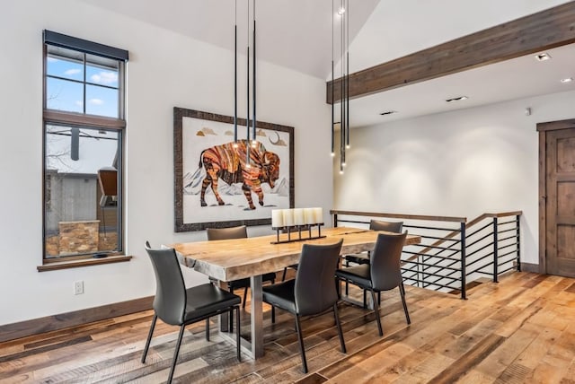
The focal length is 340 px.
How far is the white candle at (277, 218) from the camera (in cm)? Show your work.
Opposite edges: (277, 209), (277, 228)
Real size ≈ 16.6 cm
Size in the image = 228 - 209 = 19 px
Depth = focal length × real size / size in the image = 340 × 16.6 / 19 = 297.1 cm
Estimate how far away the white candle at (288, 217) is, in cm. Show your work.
Opposite edges: (288, 208), (289, 226)
Real size ≈ 16.0 cm
Size in the image = √((289 - 288)² + (226 - 208)²) = 18 px
Depth = focal length × real size / size in the image = 340 × 16.0 / 18 = 302.2 cm
